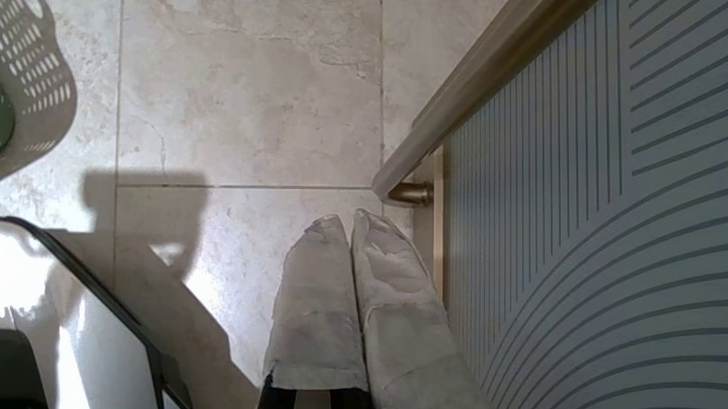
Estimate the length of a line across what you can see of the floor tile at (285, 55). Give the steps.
Actual span ≈ 32.2 cm
Opposite edges: (123, 55), (379, 55)
Span in the image = 379 − 123 = 256 px
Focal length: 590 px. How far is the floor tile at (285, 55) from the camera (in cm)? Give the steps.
Depth = focal length × actual span / span in the image = 590 × 32.2 / 256 = 74.2 cm
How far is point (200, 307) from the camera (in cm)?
72.0
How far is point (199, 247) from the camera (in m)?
0.724
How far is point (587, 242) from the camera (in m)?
0.341
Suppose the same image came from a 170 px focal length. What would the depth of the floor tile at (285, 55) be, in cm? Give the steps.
Depth = focal length × actual span / span in the image = 170 × 32.2 / 256 = 21.4 cm
